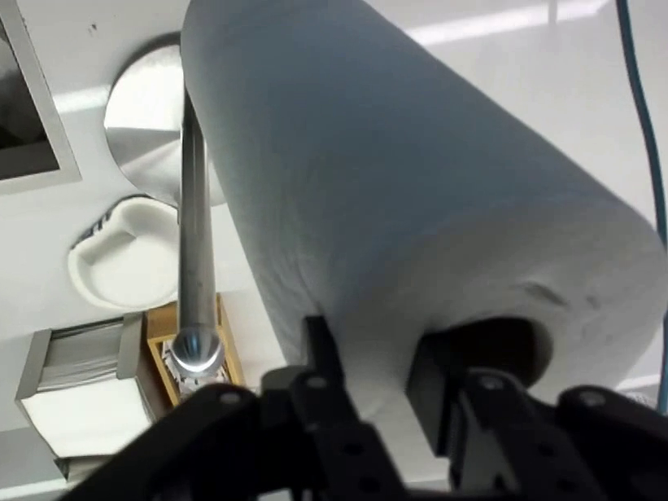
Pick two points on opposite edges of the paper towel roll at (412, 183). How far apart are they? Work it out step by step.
True size ≈ 8.9 cm
Edge pixels: (273, 324), (492, 102)
Apparent size = √((492 − 273)² + (324 − 102)²) = 312 px
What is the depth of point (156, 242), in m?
0.636
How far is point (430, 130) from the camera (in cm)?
15.6
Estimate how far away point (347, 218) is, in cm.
15.0
